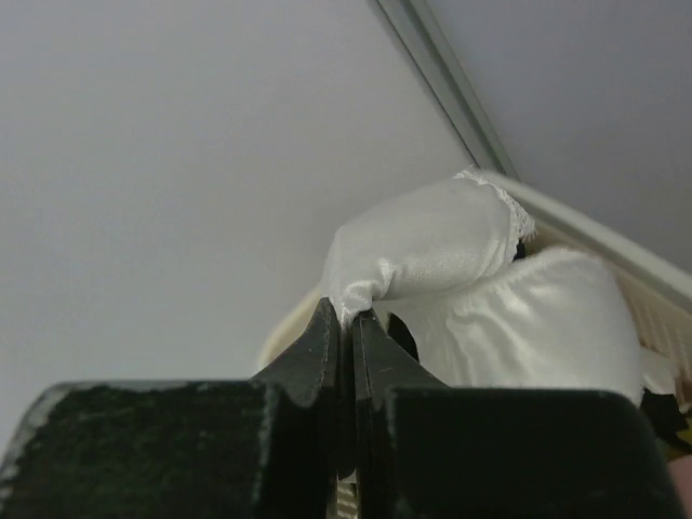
### is pixel column 560, row 87 closer than 20 cm to the camera
Return a boolean.
false

### depth from camera for pixel column 128, row 85
In cm, please.
32 cm or so.

### Could you figure out which of pixel column 296, row 320 and pixel column 159, row 53 is farther away?
That would be pixel column 296, row 320.

### what is distance of pixel column 374, row 41 to the camera
In cm, please.
About 37 cm.

### What's the depth to pixel column 337, row 62? In cm, please.
37 cm or so.

### What depth would a depth sensor at the camera report for pixel column 255, row 54? In cm, please.
The depth is 34 cm.

### How distant is pixel column 374, row 41 from pixel column 296, row 320? In cm, please.
Somewhere around 26 cm.

### Q: distance between pixel column 255, row 54 and pixel column 560, row 87? In cm, please.
Roughly 24 cm.

